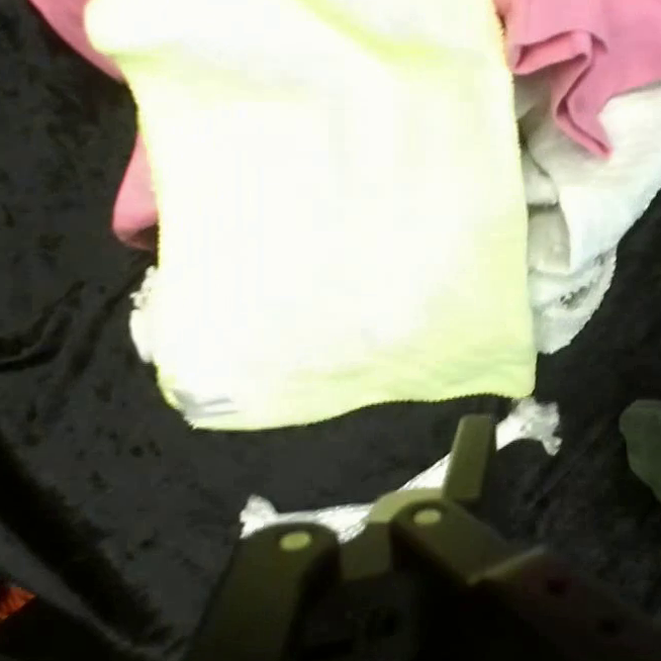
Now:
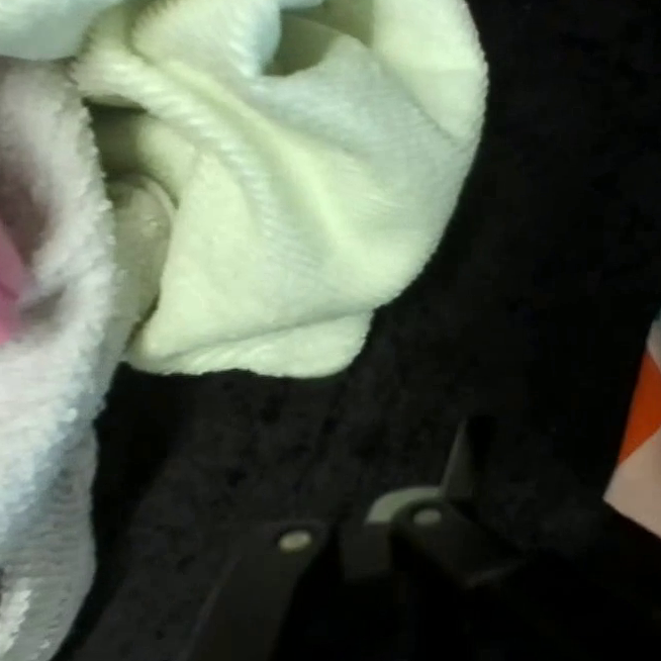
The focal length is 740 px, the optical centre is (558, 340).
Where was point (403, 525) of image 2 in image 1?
on the gripper
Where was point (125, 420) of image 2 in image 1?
hidden
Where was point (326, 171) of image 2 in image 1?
out of view
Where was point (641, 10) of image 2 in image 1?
out of view
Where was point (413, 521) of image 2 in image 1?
on the gripper
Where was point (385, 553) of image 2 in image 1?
on the gripper
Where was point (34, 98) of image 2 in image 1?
out of view
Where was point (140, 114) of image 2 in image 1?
out of view
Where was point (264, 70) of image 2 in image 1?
out of view
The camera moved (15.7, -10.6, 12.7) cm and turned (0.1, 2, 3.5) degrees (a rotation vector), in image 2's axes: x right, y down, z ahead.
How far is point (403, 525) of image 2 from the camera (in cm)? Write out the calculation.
In image 1: it moves with the camera, so can't triangulate
Depth by eye ≈ 11.2 cm
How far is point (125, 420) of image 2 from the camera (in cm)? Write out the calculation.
In image 1: hidden, so can't triangulate
Depth by eye ≈ 23.9 cm
